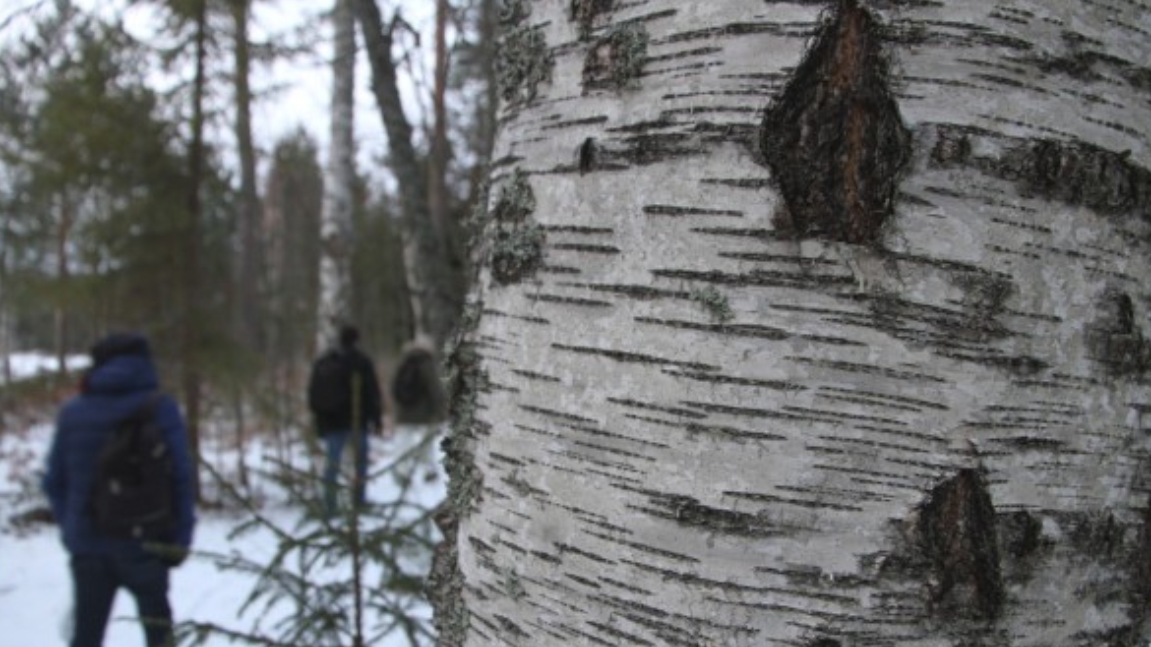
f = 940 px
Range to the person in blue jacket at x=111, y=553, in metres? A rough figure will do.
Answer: Around 3.7 m
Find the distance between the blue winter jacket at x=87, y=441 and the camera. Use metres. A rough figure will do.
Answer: Around 3.7 m
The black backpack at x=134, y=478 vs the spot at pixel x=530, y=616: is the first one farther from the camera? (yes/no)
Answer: Yes
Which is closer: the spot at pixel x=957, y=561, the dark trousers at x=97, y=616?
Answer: The spot at pixel x=957, y=561
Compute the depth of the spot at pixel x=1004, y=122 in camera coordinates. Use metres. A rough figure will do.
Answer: Around 1.2 m
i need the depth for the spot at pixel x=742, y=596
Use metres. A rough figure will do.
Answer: Around 1.3 m
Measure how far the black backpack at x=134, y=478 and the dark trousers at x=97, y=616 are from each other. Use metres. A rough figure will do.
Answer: Around 0.6 m
